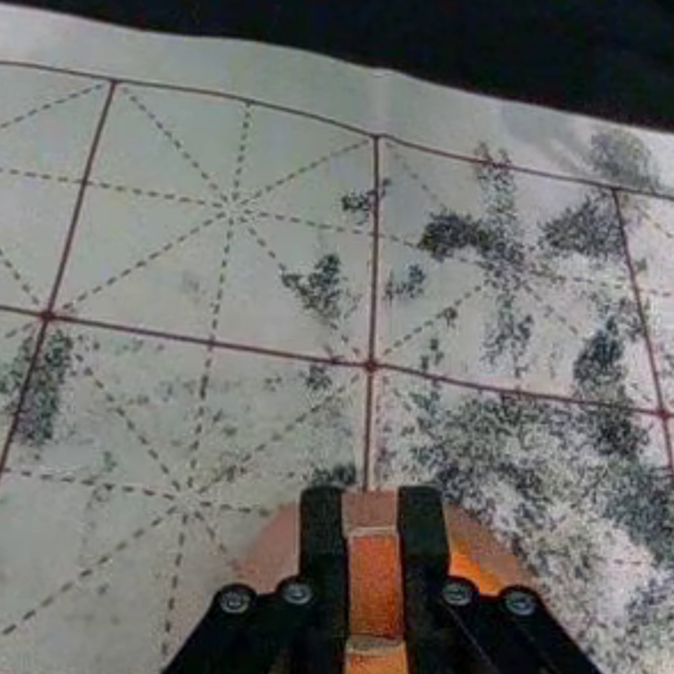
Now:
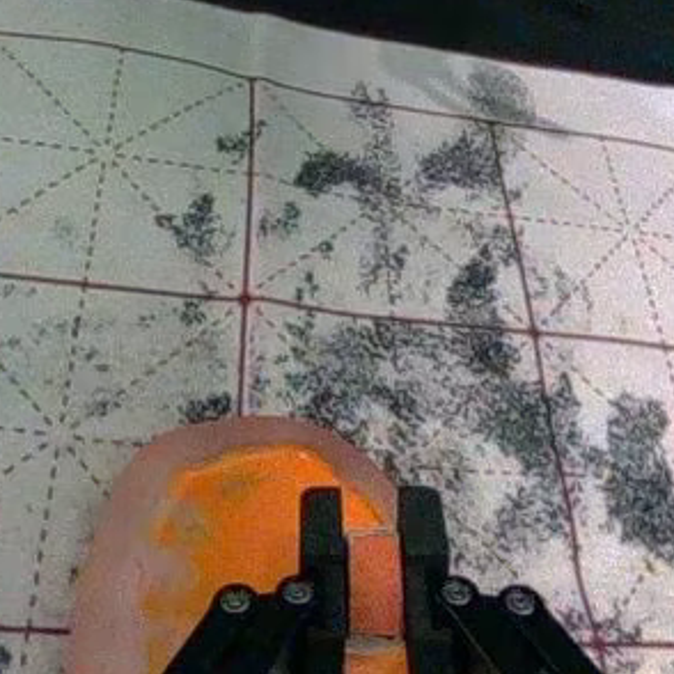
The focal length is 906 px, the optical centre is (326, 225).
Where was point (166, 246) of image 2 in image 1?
[292, 307]
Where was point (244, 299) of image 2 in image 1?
[369, 365]
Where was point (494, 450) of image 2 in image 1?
[623, 538]
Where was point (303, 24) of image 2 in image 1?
[426, 80]
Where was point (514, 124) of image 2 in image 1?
[638, 191]
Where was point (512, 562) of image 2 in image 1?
[644, 661]
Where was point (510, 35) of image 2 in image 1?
[632, 98]
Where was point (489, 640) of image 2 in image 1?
on the gripper
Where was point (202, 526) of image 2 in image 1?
hidden
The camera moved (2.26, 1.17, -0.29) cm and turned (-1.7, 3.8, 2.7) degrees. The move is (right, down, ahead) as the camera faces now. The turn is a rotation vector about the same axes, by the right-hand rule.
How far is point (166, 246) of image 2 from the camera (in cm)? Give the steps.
In image 1: (292, 307)
Lens distortion: small
Corrected for the turn = (292, 307) rotated by (1.7, -3.8, -2.7) degrees = (235, 283)
Shift in x = 235 - 166 = 69 px
Pixels from centre = 235 - 326 = -91 px
Depth = (focal length * move right - pixels from centre * move ahead) / shift = (906 * 2.26 - (-91) * (-0.29)) / 69 = (2047.56 - 26.39) / 69 = 2021.17 / 69 = 29.3 cm
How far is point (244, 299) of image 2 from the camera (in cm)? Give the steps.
In image 1: (369, 365)
Lens distortion: small
Corrected for the turn = (369, 365) rotated by (1.7, -3.8, -2.7) degrees = (315, 337)
Shift in x = 315 - 244 = 71 px
Pixels from centre = 315 - 326 = -11 px
Depth = (focal length * move right - pixels from centre * move ahead) / shift = (906 * 2.26 - (-11) * (-0.29)) / 71 = (2047.56 - 3.19) / 71 = 2044.37 / 71 = 28.8 cm
